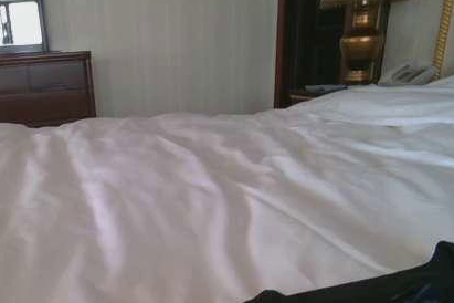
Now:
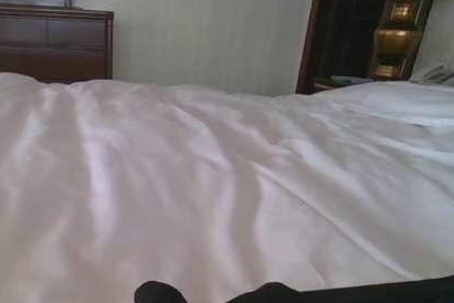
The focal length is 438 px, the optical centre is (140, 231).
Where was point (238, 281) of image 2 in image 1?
[238, 292]
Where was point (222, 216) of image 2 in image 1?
[217, 237]
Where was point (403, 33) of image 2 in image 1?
[367, 39]
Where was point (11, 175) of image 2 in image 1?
[23, 223]
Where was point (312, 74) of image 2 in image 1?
[287, 86]
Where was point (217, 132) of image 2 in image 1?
[203, 158]
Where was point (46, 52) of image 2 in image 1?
[30, 96]
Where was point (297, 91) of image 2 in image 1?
[275, 105]
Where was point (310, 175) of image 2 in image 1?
[293, 189]
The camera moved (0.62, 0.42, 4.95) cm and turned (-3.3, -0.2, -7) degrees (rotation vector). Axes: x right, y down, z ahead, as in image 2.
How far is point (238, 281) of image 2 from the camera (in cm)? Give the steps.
Same point in image 1: (238, 292)
Lens distortion: small
Corrected for the turn = (238, 292) rotated by (3.3, 0.2, 7) degrees = (232, 278)
Shift in x = 232 - 238 = -6 px, too small to triangulate
Depth: about 33.2 cm
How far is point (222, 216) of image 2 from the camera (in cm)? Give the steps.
Same point in image 1: (217, 237)
Lens distortion: small
Corrected for the turn = (217, 237) rotated by (3.3, 0.2, 7) degrees = (219, 221)
Shift in y = 221 - 216 = 5 px, too small to triangulate
Depth: about 43.5 cm
